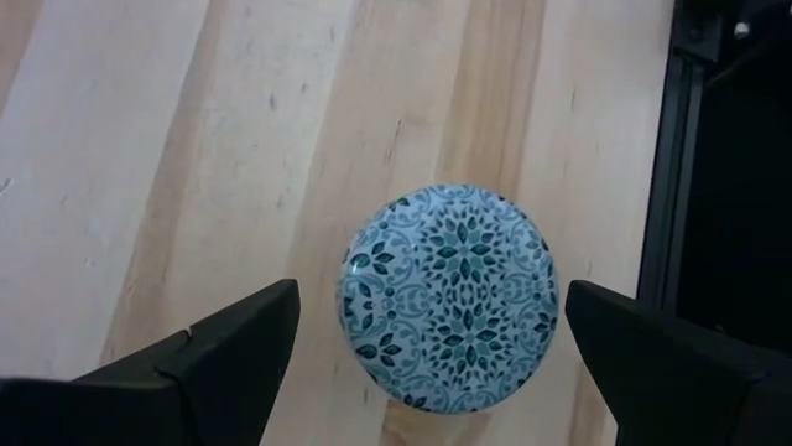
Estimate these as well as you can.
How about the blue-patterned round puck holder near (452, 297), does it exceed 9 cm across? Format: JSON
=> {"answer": false}
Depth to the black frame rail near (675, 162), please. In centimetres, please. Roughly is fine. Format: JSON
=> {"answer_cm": 17}
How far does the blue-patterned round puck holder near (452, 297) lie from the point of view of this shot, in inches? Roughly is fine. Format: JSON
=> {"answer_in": 4}
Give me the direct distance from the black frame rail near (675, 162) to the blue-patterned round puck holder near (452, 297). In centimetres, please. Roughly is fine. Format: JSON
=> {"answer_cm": 14}
